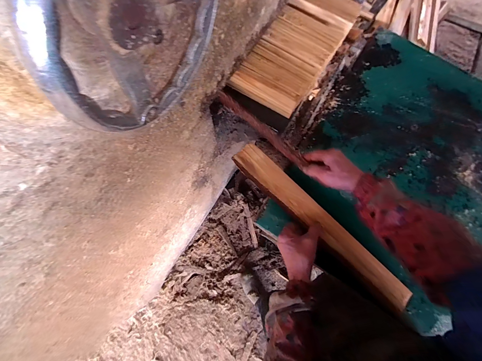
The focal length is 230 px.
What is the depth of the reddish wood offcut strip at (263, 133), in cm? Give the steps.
Endpoints: (218, 92), (306, 166)
True span ≈ 26.2 cm
Apparent span = √((306 − 218)² + (166 − 92)²) = 115 px
Distance from the camera = focal length × true span / apparent span = 230 × 26.2 / 115 = 52.4 cm
